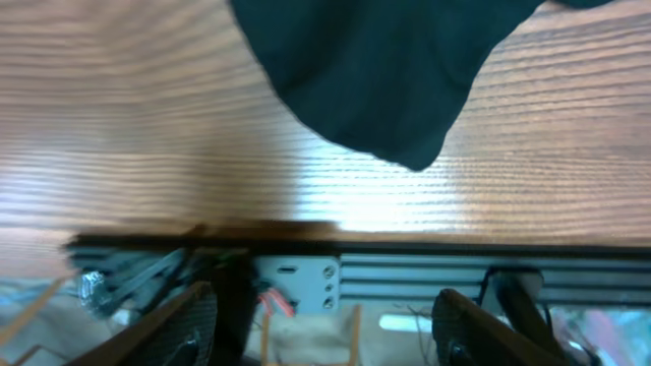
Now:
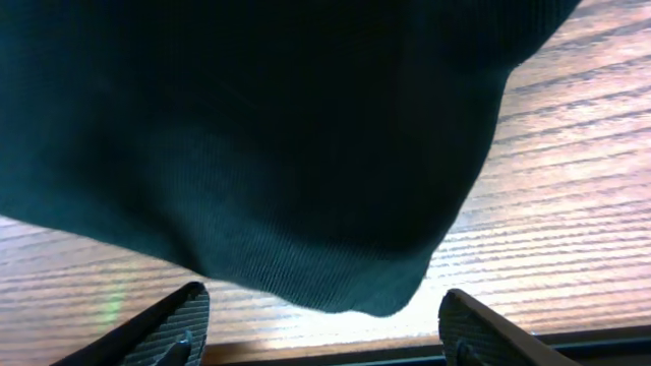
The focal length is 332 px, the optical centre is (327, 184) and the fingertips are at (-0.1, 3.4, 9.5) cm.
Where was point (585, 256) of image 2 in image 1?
[515, 182]
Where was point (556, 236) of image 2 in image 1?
[500, 165]
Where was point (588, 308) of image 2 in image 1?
[523, 224]
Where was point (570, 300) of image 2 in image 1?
[512, 215]
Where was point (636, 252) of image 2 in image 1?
[540, 183]
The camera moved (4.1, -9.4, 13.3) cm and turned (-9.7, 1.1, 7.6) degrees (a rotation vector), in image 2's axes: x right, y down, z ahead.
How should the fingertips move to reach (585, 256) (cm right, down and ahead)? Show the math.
Match in image 1: (515, 182)
Lens distortion: small
With the camera's turn undone = (515, 182) rotated by (9.7, -1.1, -7.6) degrees = (505, 101)
Parallax in y = 101 - 256 = -155 px
Pixels from centre = 101 - 184 = -83 px
Depth = (focal length * move down - pixels from centre * move ahead) / parallax = (332 * (-9.4) - (-83) * 13.3) / (-155) = (-3120.8 - (-1103.9)) / (-155) = -2016.9 / (-155) = 13.0 cm
Right of the camera: about 10.3 cm
Down from the camera: about 2.9 cm
Offset = (right, down, depth) - fingertips = (10.3, 2.9, 13.0) - (-0.1, 3.4, 9.5) = (10.4, -0.5, 3.5) cm
Is that point where the fingertips would close? no
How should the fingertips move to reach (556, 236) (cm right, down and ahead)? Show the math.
Match in image 1: (500, 165)
Lens distortion: small
With the camera's turn undone = (500, 165) rotated by (9.7, -1.1, -7.6) degrees = (489, 85)
Parallax in y = 85 - 236 = -151 px
Pixels from centre = 85 - 184 = -99 px
Depth = (focal length * move down - pixels from centre * move ahead) / parallax = (332 * (-9.4) - (-99) * 13.3) / (-151) = (-3120.8 - (-1316.7)) / (-151) = -1804.1 / (-151) = 11.9 cm
Right of the camera: about 8.4 cm
Down from the camera: about 1.9 cm
Offset = (right, down, depth) - fingertips = (8.4, 1.9, 11.9) - (-0.1, 3.4, 9.5) = (8.5, -1.5, 2.4) cm
Is that point where the fingertips would close? no
